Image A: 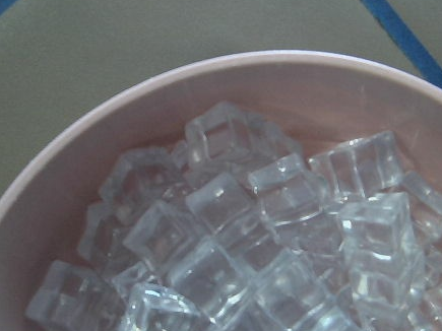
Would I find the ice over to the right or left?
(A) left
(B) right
B
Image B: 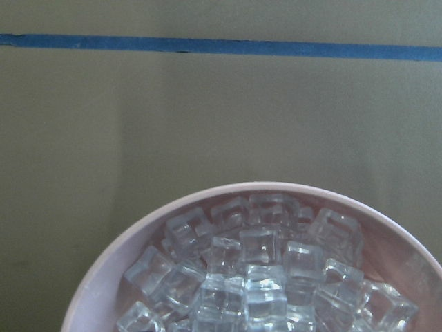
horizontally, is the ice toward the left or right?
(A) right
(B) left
B
